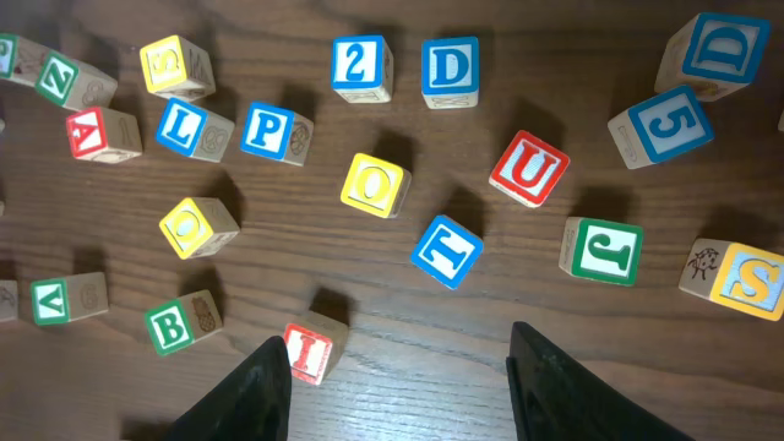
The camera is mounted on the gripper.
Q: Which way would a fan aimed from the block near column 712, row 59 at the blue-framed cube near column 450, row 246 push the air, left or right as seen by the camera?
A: left
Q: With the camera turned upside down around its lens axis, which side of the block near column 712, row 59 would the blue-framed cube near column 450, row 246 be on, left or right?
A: right
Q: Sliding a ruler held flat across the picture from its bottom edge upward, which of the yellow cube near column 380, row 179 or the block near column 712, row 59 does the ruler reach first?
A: the yellow cube
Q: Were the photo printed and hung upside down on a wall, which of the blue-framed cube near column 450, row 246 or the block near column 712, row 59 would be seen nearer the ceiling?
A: the blue-framed cube
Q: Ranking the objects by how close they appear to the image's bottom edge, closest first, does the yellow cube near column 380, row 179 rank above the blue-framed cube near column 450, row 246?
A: no
